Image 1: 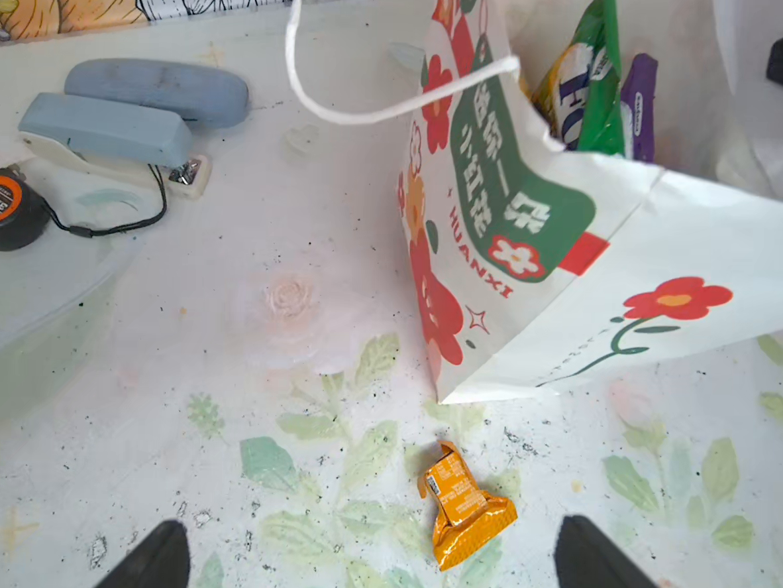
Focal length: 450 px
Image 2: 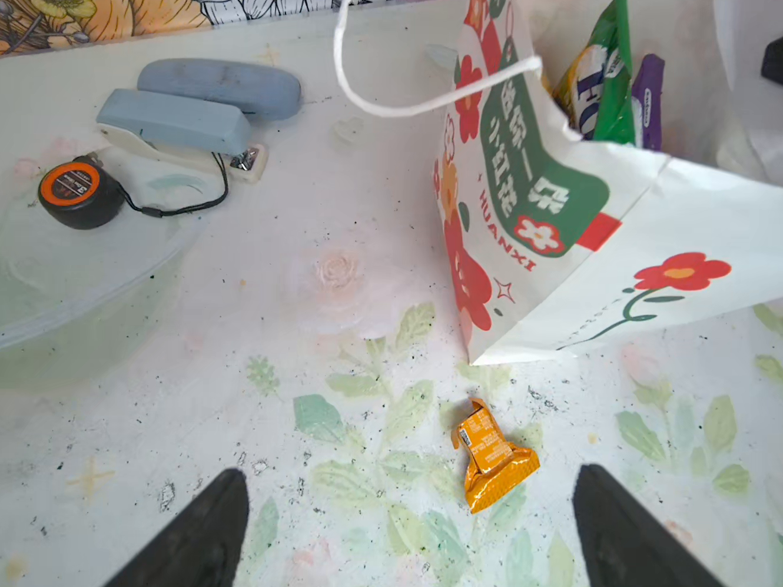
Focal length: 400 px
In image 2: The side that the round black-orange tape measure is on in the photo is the left.
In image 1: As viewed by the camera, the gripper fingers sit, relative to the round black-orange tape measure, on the right.
